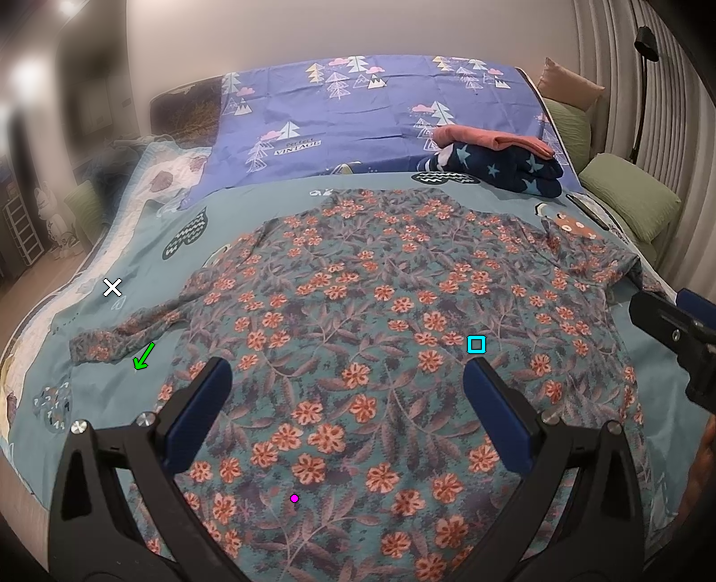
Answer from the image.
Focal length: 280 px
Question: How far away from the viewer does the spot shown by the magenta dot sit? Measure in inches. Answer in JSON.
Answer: {"estimate_in": 4.8}

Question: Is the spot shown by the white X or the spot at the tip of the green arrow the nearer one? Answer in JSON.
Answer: {"estimate": "spot at the tip of the green arrow"}

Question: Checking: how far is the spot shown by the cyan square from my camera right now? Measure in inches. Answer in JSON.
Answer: {"estimate_in": 7.2}

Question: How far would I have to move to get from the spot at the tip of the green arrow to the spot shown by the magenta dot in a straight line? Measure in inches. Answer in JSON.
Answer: {"estimate_in": 10.7}

